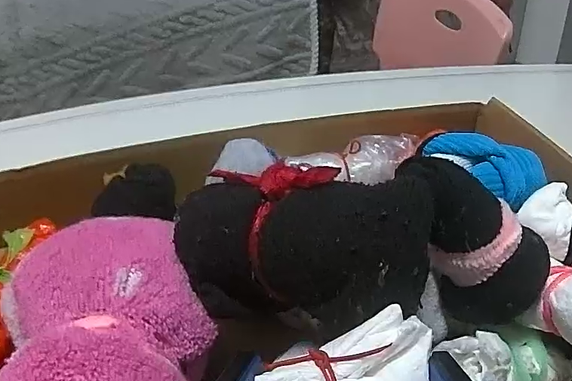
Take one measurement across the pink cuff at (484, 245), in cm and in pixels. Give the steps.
Actual size ≈ 3.2 cm
Edge pixels: (441, 274), (518, 223)
Apparent size = √((518 - 441)² + (274 - 223)²) = 92 px
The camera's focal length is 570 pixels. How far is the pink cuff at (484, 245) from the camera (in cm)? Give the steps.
Distance = focal length · actual size / apparent size = 570 · 3.2 / 92 = 19.8 cm
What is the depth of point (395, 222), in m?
0.16
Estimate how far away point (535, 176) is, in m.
0.25
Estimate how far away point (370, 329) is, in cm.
15.6
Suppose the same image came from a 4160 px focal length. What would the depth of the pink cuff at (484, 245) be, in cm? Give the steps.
Distance = focal length · actual size / apparent size = 4160 · 3.2 / 92 = 144.7 cm
